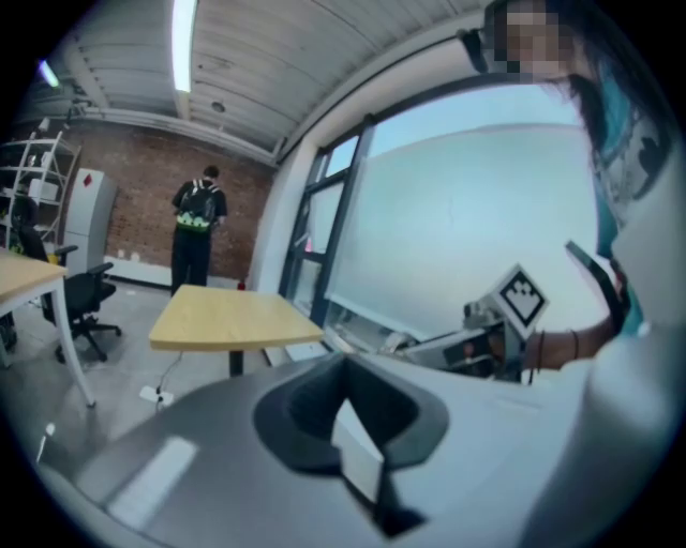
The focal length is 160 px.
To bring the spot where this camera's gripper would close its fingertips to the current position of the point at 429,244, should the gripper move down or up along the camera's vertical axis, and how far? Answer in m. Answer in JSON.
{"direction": "up", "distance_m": 0.211}

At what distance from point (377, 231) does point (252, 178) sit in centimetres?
282.1

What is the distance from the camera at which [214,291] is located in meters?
0.783

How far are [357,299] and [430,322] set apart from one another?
1.746ft

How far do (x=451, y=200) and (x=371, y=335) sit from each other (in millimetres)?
1039

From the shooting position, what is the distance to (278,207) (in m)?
1.891

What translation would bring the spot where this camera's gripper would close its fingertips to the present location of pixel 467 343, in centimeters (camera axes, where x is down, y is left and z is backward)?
(2.0, -12.1, -2.8)

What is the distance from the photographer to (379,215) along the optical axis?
1.114 m

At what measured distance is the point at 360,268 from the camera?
1.183 metres

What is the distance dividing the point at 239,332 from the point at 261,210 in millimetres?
2949

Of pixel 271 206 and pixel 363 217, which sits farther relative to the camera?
pixel 271 206

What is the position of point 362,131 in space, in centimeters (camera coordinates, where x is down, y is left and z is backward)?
(-138.2, -17.2, -126.7)

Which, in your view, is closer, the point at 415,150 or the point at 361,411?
the point at 361,411

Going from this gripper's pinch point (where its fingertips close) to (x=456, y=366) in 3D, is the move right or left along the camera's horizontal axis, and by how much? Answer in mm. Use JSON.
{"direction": "right", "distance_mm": 108}

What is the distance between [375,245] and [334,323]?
81.5cm

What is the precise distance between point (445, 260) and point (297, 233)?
178.1 centimetres

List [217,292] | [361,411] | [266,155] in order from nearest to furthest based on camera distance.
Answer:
[361,411] < [217,292] < [266,155]

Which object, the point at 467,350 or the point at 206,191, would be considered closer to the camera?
the point at 467,350

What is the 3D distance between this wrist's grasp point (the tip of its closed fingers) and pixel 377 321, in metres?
0.941

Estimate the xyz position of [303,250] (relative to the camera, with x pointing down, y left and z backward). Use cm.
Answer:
(-25.5, 47.4, -181.9)

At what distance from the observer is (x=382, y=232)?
1081 millimetres

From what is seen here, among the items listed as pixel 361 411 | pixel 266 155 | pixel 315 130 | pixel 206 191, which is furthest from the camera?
pixel 266 155

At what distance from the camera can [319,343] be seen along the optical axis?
1231mm

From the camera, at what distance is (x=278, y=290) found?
207.5 centimetres

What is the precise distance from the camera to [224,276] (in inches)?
99.49

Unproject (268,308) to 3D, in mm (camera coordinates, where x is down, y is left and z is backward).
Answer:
(190, 404, -797)

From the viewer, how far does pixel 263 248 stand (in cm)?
210.1
